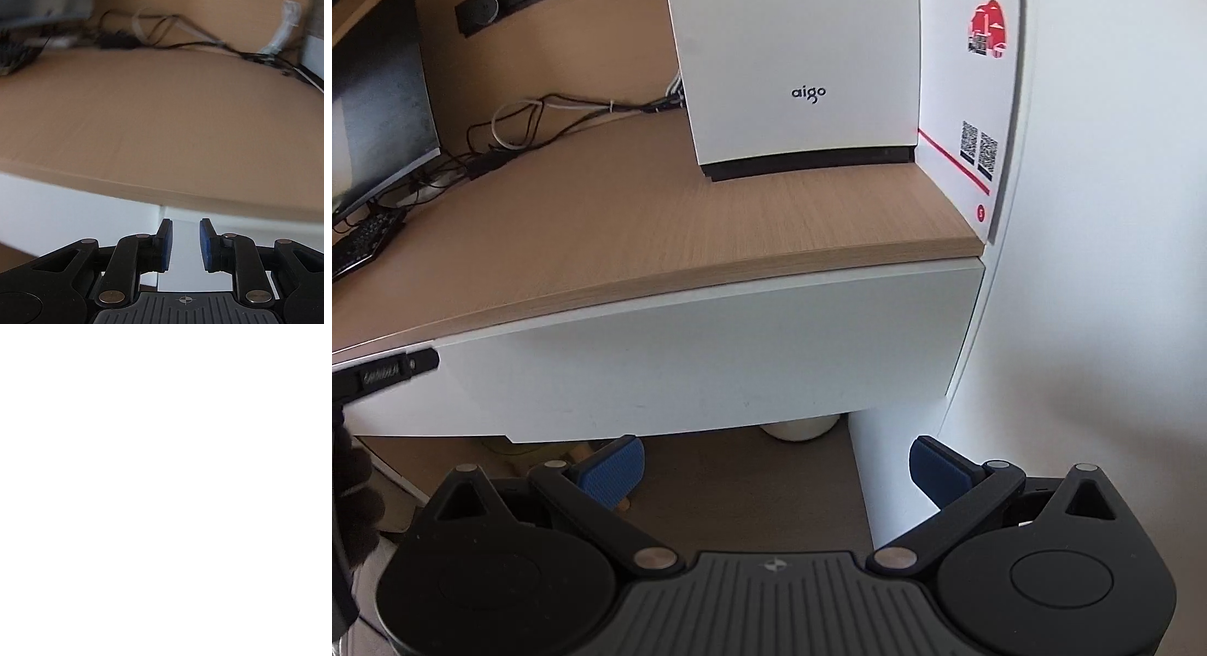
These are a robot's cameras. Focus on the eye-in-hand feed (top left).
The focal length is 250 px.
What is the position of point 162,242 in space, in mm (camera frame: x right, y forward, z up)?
(0, 105, -35)

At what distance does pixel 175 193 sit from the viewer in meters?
0.198

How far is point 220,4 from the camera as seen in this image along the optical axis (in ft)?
1.815

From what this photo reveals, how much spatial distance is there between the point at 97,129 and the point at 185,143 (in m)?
0.095

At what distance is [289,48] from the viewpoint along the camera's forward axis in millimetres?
570

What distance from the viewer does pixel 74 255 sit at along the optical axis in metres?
0.086

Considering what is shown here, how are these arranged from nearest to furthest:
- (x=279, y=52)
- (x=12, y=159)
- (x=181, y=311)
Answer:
(x=181, y=311) < (x=12, y=159) < (x=279, y=52)

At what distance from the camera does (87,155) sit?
228 millimetres

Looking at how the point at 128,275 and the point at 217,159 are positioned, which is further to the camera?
the point at 217,159

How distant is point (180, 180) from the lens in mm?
208

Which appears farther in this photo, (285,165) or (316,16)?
(316,16)

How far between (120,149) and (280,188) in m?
0.153

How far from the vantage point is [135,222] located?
0.713 feet

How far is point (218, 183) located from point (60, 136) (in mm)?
170

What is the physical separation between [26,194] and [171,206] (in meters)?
0.153

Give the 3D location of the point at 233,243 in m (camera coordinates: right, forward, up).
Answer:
(0.029, 0.095, -0.034)

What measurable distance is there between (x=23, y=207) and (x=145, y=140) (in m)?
0.157

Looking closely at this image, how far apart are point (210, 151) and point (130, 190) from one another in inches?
3.52

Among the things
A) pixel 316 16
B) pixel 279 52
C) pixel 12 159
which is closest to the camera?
pixel 12 159

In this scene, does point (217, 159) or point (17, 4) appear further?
point (17, 4)

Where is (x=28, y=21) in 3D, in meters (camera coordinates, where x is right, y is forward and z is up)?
(-0.381, 0.530, 0.385)

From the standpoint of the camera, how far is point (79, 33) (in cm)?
64.9

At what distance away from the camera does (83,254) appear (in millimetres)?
84
